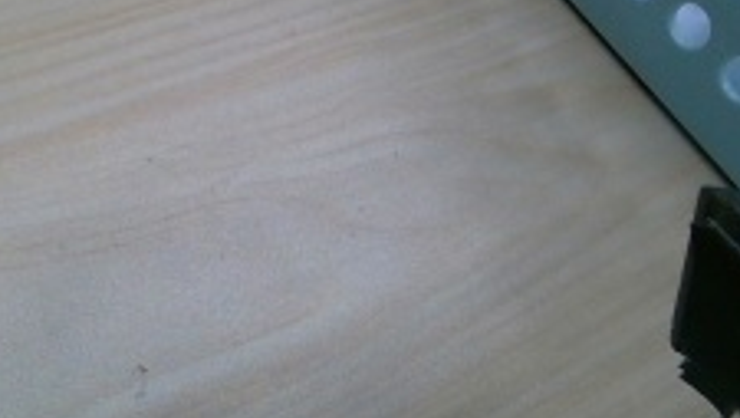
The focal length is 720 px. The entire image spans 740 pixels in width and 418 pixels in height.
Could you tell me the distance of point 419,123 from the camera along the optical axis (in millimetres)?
164

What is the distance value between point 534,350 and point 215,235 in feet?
0.215

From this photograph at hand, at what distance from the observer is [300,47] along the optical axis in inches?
6.66

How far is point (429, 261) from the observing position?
0.148 meters

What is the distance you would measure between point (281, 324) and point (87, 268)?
0.131 ft

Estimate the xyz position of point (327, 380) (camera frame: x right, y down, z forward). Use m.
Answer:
(-0.008, 0.031, 0.133)

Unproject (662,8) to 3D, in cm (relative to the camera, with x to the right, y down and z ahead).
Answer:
(6.1, -4.2, 15.7)

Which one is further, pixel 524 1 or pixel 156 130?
pixel 524 1

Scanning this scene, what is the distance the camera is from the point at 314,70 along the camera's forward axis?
16.6cm

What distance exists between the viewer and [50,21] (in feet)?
0.533

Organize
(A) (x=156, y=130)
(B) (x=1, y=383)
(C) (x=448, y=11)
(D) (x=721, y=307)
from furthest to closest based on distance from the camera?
(C) (x=448, y=11), (A) (x=156, y=130), (B) (x=1, y=383), (D) (x=721, y=307)

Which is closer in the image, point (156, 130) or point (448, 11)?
point (156, 130)

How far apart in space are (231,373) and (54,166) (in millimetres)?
59

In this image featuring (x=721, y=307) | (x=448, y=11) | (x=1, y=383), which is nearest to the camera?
(x=721, y=307)

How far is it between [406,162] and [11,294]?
85mm

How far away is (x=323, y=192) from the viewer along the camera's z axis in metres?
0.151

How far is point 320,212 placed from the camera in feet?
0.489

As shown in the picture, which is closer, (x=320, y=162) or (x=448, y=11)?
(x=320, y=162)

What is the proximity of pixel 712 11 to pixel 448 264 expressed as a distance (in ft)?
0.232

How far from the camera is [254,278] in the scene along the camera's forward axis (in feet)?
0.459

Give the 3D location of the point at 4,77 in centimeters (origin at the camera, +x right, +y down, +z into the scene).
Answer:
(-8.4, -3.0, 15.3)

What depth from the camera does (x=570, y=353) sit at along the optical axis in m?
0.143

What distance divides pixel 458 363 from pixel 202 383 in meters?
0.048
